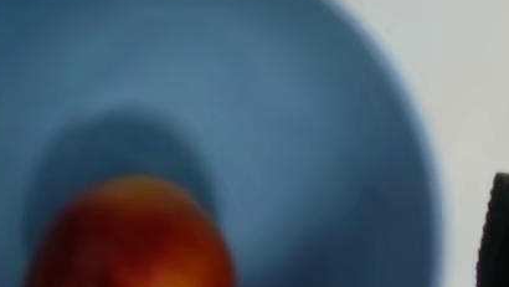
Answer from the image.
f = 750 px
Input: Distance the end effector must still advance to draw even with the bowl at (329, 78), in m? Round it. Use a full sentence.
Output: The along-axis distance from the fingertips to the bowl at (329, 78) works out to 0.15 m.
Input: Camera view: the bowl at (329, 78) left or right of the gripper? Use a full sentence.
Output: Aligning the TCP with the bowl at (329, 78) requires a shift to the right.
